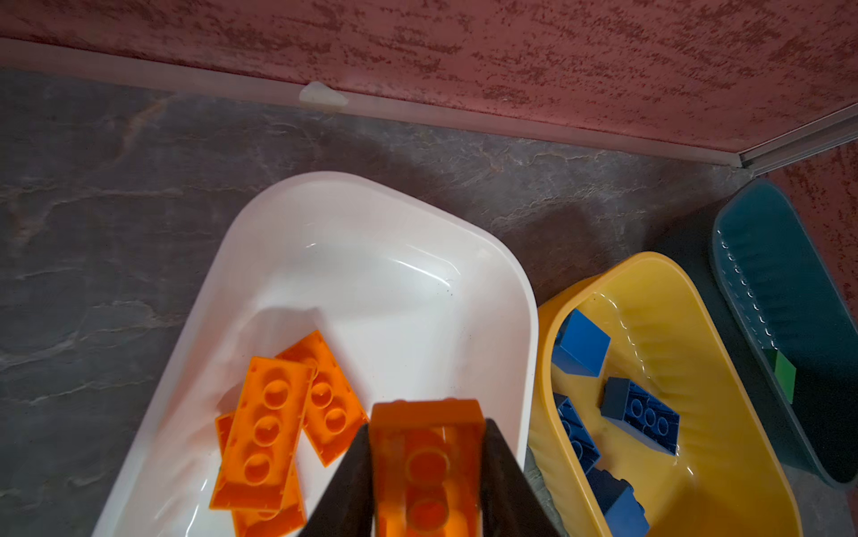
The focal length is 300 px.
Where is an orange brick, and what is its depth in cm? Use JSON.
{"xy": [424, 414], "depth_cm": 8.0}
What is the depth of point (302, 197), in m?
0.149
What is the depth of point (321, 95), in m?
0.239
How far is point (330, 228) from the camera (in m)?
0.186
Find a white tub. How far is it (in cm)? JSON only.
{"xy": [418, 269], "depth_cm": 21.6}
